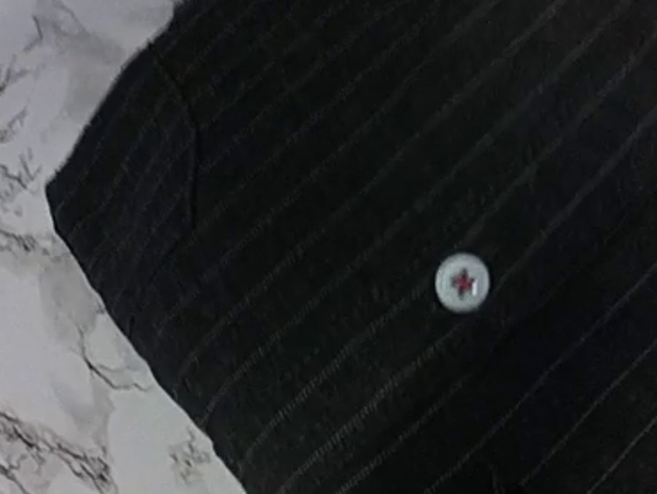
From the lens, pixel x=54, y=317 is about 22.1 cm away.
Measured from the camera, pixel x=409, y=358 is 12.5 cm away.
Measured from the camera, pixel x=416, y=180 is 13.2 cm away.
